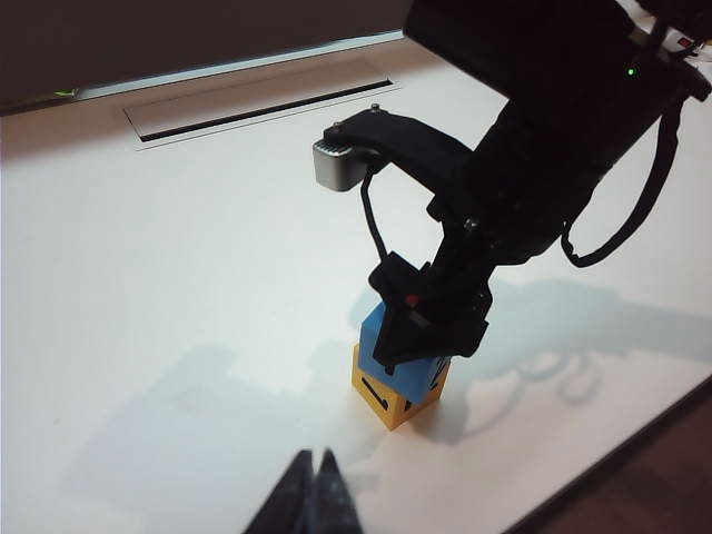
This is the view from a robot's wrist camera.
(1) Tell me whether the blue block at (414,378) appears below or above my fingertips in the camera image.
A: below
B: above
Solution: B
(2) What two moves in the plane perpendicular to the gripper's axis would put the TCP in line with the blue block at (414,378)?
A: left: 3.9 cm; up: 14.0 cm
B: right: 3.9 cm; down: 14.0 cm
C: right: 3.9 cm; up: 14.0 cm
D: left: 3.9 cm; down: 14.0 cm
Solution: B
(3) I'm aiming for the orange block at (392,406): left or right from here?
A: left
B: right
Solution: B
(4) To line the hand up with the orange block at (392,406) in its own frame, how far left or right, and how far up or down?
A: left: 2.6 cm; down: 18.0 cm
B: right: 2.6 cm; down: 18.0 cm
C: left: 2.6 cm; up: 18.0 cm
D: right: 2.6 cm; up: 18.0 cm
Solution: B
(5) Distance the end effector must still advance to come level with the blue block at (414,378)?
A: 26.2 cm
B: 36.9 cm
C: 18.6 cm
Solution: C
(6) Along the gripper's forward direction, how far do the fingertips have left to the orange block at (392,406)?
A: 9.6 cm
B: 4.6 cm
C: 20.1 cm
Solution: C
